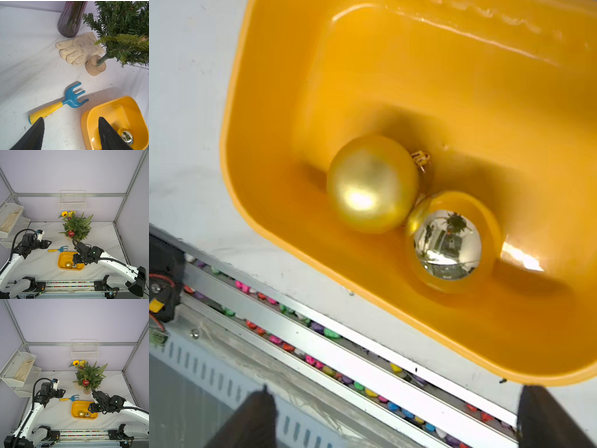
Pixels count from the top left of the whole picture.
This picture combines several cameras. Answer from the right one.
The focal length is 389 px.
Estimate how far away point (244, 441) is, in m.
0.078
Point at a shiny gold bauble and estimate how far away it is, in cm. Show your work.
Pixel: (447, 242)
Opposite edges: (429, 286), (473, 196)
Span in pixels = √((473 - 429)² + (286 - 196)²) = 100 px
Physical span ≈ 5.7 cm
Distance = focal length × physical span / span in pixels = 389 × 5.7 / 100 = 22.2 cm
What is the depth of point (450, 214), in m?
0.233
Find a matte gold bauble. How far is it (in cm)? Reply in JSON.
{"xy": [371, 182], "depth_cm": 23.9}
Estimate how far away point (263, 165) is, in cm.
28.0
